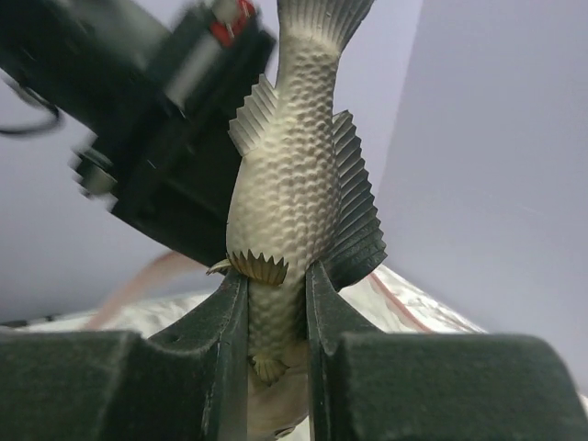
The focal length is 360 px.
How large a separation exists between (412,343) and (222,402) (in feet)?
0.19

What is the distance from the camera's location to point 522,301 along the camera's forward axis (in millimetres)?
613

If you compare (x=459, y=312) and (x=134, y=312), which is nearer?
(x=134, y=312)

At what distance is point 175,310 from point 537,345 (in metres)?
0.59

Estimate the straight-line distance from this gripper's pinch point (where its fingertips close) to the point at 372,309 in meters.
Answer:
0.56

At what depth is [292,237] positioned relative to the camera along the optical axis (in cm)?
11.7

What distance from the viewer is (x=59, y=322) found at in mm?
511

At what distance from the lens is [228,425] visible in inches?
3.24

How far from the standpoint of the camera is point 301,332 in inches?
4.76

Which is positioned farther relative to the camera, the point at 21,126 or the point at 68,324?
the point at 68,324

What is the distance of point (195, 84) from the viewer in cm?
13.7

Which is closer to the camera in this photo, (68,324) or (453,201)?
(68,324)

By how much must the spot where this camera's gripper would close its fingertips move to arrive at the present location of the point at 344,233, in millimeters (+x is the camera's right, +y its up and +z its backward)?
(25, 15, 8)

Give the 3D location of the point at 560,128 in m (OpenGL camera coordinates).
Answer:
(0.403, 0.144, -0.543)

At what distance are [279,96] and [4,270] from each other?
55.4 centimetres

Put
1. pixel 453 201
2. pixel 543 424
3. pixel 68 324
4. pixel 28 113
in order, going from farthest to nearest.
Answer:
pixel 453 201 → pixel 68 324 → pixel 28 113 → pixel 543 424

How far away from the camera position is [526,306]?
0.61 metres

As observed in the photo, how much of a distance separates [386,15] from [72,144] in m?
0.59

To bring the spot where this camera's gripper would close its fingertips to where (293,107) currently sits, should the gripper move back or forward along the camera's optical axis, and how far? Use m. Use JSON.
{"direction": "back", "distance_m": 0.029}

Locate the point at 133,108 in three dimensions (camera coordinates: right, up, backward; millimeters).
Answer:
(-60, 42, -131)

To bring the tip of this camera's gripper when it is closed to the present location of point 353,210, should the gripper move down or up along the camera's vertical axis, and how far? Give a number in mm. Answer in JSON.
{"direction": "up", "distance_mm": 24}

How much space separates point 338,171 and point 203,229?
70 millimetres

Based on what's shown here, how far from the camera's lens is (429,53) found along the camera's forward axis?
2.337 feet

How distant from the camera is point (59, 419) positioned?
0.03 meters

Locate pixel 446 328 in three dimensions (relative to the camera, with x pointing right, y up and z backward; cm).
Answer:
(27.2, -19.2, -65.1)

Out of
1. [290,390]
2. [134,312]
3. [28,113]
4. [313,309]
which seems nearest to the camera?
[313,309]

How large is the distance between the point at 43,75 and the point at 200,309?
115 mm
